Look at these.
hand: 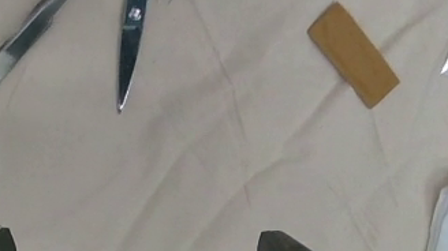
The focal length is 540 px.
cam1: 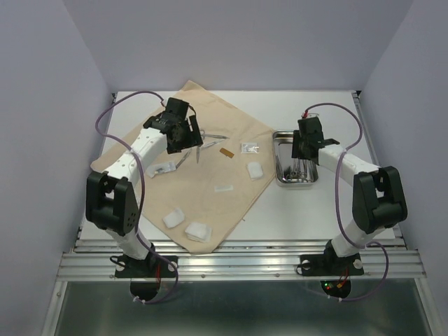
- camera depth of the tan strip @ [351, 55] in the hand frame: 27 cm
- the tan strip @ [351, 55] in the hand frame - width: 2 cm
